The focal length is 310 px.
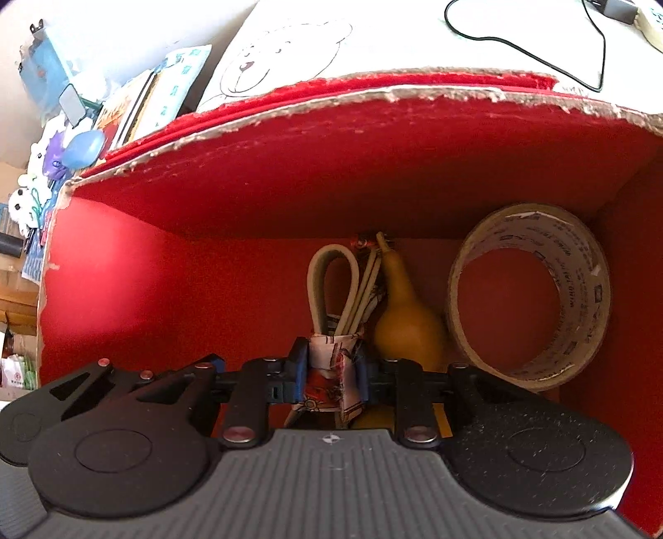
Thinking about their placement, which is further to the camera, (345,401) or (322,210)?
(322,210)

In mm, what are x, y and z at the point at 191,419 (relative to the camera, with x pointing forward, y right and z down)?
(61, -33, 35)

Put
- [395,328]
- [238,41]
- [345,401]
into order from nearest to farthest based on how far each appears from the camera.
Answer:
1. [345,401]
2. [395,328]
3. [238,41]

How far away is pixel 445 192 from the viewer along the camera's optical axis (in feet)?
0.405

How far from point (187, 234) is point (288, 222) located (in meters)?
0.099

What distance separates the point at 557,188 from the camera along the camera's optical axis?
100 millimetres

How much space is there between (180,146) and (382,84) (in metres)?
0.073

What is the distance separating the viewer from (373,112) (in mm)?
80

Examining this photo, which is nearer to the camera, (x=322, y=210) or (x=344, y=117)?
(x=344, y=117)

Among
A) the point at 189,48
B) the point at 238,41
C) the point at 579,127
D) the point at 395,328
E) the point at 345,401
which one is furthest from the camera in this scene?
the point at 189,48

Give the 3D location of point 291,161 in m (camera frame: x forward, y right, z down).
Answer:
(0.111, -0.015, -0.040)

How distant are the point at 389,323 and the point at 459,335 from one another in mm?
40

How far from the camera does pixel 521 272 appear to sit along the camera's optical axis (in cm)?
16.3

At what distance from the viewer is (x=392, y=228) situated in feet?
0.571

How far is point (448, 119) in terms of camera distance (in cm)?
7.7

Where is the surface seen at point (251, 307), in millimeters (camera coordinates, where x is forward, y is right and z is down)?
(215, -58, 27)

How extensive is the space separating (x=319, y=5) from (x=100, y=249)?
368 millimetres

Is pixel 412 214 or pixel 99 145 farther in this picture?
pixel 99 145

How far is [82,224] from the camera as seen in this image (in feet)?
0.480

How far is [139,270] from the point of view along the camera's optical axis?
19.5 cm

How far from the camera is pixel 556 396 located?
13.7cm

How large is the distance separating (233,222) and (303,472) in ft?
0.551

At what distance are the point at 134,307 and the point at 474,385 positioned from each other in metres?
0.217
